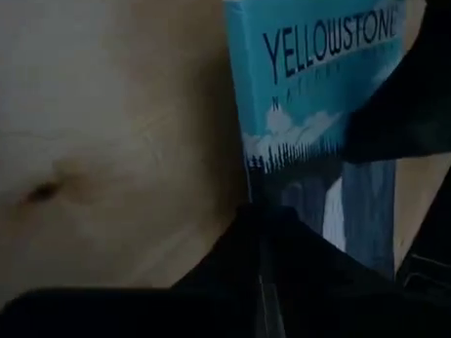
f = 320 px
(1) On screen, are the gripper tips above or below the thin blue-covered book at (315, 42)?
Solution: Below
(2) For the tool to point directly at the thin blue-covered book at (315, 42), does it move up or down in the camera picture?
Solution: Up
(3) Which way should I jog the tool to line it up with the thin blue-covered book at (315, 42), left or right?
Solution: Right
